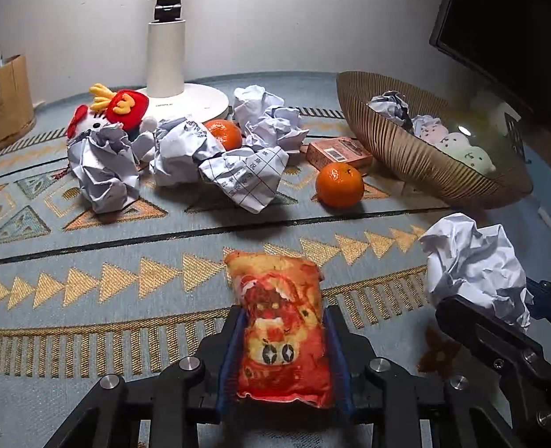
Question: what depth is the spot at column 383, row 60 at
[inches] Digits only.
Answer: 16.0

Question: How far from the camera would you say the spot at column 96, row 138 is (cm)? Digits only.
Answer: 15.9

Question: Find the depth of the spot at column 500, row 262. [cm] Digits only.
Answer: 9.2

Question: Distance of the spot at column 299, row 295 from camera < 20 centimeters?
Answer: Yes.

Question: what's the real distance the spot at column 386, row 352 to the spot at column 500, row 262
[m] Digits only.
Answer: 0.084

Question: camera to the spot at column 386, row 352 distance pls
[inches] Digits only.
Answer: 5.4

